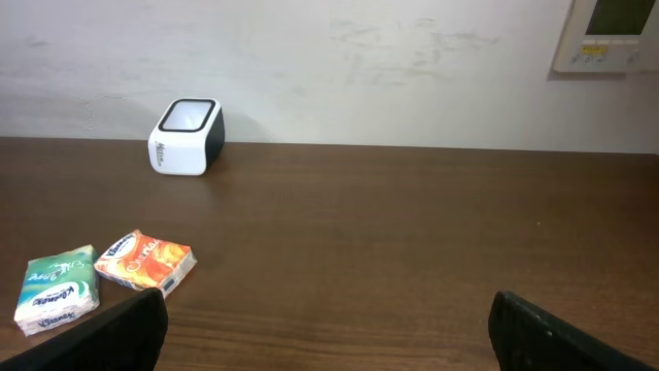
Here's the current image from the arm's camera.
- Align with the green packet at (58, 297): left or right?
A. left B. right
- A
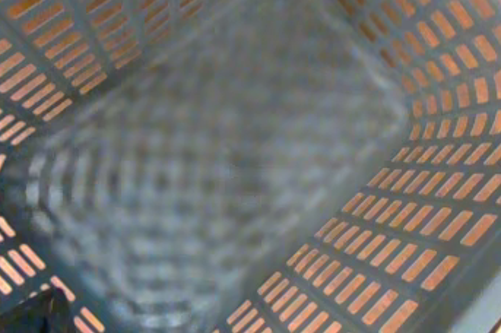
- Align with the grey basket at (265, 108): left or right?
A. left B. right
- A
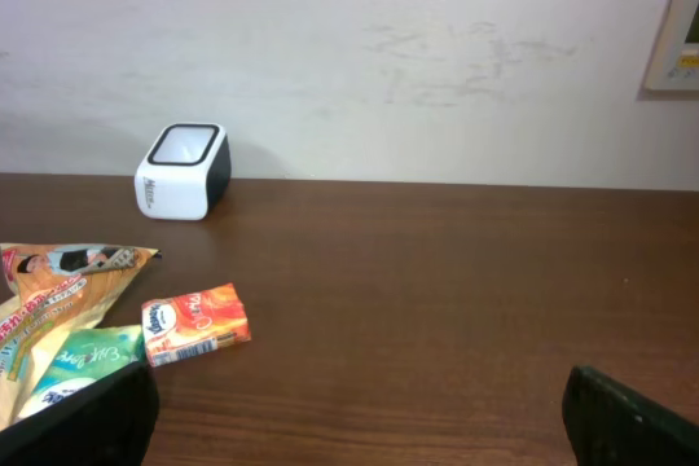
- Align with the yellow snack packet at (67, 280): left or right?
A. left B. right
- A
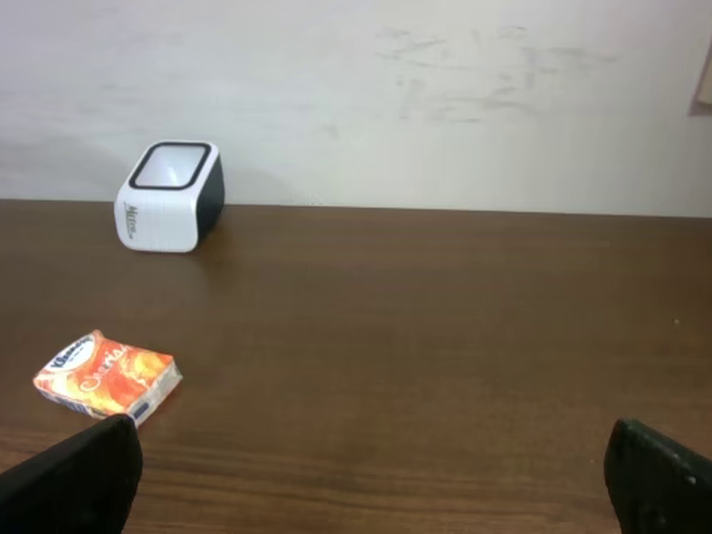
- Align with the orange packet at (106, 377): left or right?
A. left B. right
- A
